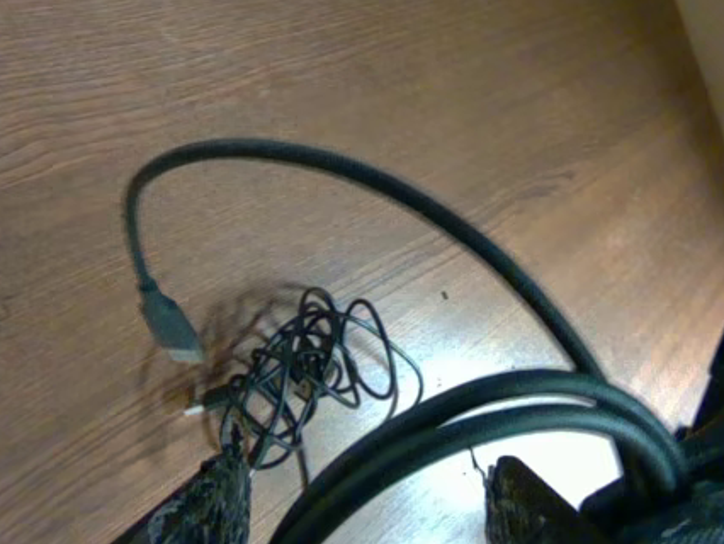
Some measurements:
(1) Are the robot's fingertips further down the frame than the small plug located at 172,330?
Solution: yes
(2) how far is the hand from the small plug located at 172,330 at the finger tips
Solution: 252 millimetres
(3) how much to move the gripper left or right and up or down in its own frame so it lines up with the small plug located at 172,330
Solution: left by 119 millimetres / down by 90 millimetres
